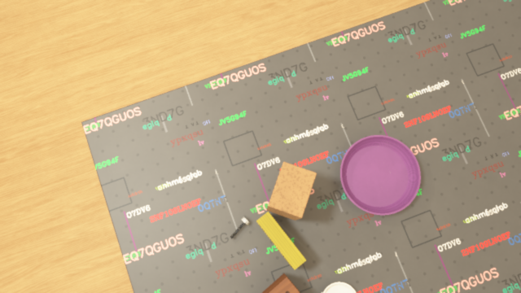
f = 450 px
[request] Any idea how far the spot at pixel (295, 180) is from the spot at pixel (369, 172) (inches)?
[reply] 7
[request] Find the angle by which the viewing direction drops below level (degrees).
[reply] 79
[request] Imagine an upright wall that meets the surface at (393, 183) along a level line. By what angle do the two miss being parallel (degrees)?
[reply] 90
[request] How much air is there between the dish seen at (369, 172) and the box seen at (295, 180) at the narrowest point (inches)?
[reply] 2
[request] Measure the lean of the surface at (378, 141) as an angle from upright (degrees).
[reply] 33
